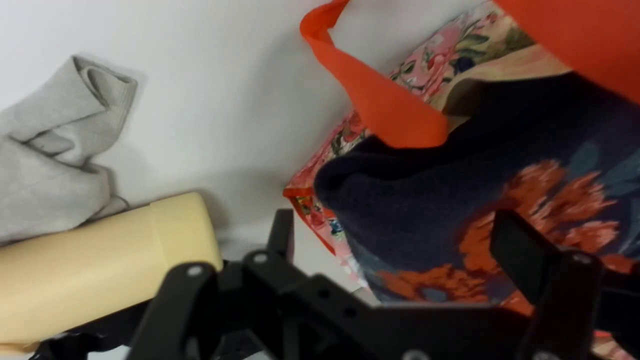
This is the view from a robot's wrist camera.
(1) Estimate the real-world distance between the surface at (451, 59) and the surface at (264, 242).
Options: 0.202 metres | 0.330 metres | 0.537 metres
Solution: 0.330 metres
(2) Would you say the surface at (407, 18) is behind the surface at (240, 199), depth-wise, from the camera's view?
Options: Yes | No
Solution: No
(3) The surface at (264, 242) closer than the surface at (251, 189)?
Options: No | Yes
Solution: No
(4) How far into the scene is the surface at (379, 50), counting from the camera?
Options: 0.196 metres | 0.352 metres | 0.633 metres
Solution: 0.352 metres
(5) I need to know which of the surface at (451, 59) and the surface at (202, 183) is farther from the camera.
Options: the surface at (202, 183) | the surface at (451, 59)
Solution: the surface at (202, 183)
